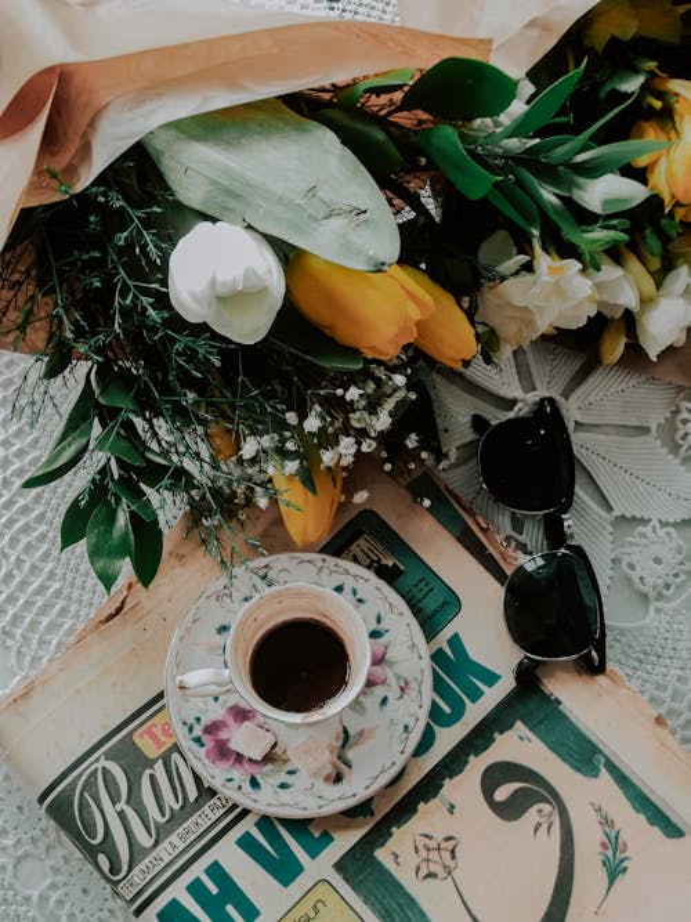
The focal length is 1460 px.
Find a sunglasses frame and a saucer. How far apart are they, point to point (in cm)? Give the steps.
Sunglasses frame: pixel (554, 538), depth ≈ 71.9 cm
Saucer: pixel (317, 747), depth ≈ 65.1 cm
Gap in the image plane ≈ 14.7 cm
Depth gap = 71.9 - 65.1 = 6.8 cm
Straight-line distance = √(gap in the image plane² + depth gap²) = √(14.7² + 6.8²) = 16.2 cm
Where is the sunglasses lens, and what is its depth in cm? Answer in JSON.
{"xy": [553, 606], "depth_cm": 68.2}
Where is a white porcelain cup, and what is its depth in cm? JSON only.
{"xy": [275, 632], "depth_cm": 66.4}
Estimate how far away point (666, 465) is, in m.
0.725
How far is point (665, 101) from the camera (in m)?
0.628
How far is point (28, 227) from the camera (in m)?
0.572
